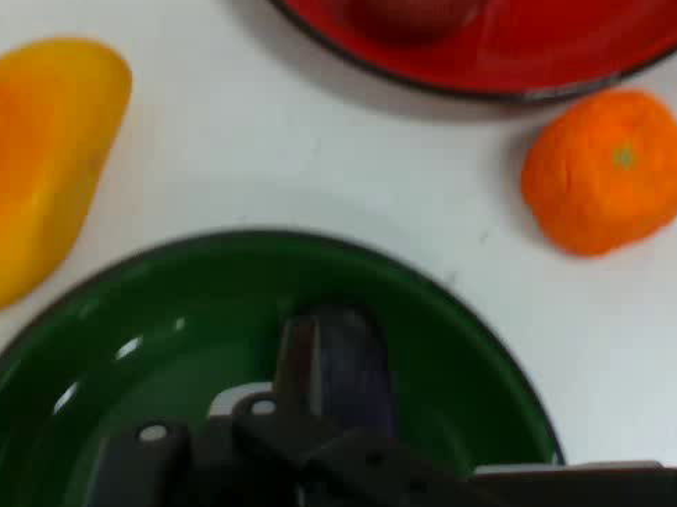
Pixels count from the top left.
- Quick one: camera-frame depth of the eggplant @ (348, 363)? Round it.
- The camera is 29 centimetres from the eggplant @ (348, 363).
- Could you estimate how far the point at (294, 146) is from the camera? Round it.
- The camera is 35 centimetres from the point at (294, 146).
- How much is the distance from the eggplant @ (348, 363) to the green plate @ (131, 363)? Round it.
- ~8 centimetres
